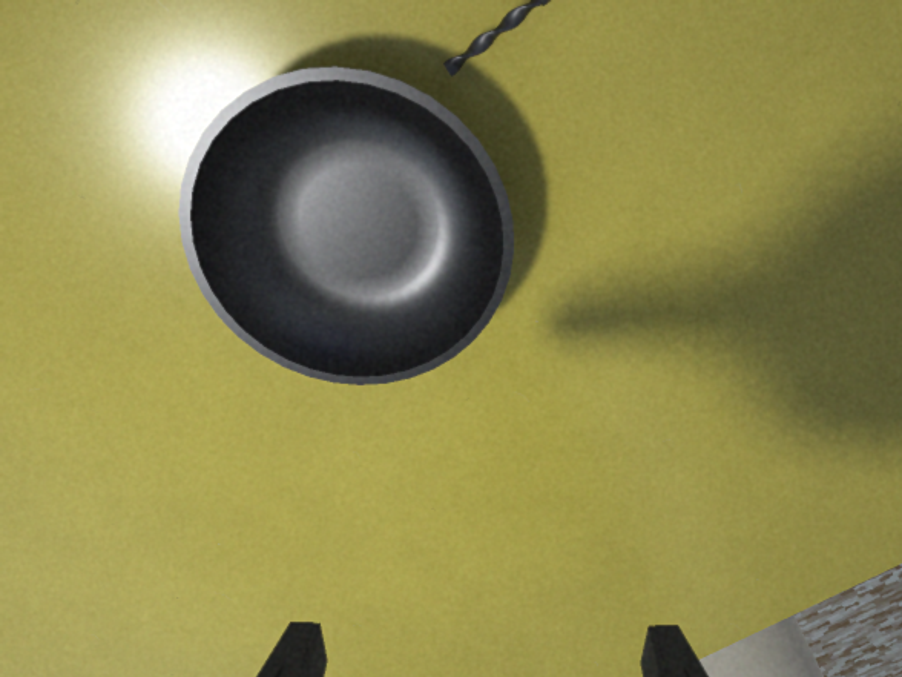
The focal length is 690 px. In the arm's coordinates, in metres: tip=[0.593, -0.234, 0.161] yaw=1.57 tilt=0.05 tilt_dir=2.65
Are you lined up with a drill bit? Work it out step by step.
Drill bit: at (491, 36)
Going straight down, the gripper lands at: (479, 351)
Error right in the image: about 0.003 m
Error up in the image: about 0.099 m
Image right, in the arm's axes = (cos(yaw), sin(yaw)) = (cos(1.57), sin(1.57)) = (0.001, 1.000)
Image up, in the arm's axes = (-sin(yaw), cos(yaw)) = (-1.000, 0.001)
Move = error right * image right + error up * image up = 0.003 * (0.001, 1.000) + 0.099 * (-1.000, 0.001) = (-0.099, 0.003) m
Goal = tip + move = (0.593, -0.234) + (-0.099, 0.003) = (0.494, -0.231) m
Distance to move = sqrt((-0.099)^2 + 0.003^2) = 0.099 m
Lined up (within 0.02 m)? 0.099 >= 0.02, so no
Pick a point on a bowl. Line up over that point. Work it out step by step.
Bowl: at (345, 226)
Going straight down, the gripper lands at: (479, 351)
Error right in the image: about -0.040 m
Error up in the image: about 0.046 m
Image right, in the arm's axes = (cos(yaw), sin(yaw)) = (cos(1.57), sin(1.57)) = (0.001, 1.000)
Image up, in the arm's axes = (-sin(yaw), cos(yaw)) = (-1.000, 0.001)
Move = error right * image right + error up * image up = -0.040 * (0.001, 1.000) + 0.046 * (-1.000, 0.001) = (-0.046, -0.040) m
Goal = tip + move = (0.593, -0.234) + (-0.046, -0.040) = (0.547, -0.274) m
Distance to move = sqrt((-0.046)^2 + (-0.040)^2) = 0.061 m
Lined up before moving (within 0.02 m)? 0.061 >= 0.02, so no
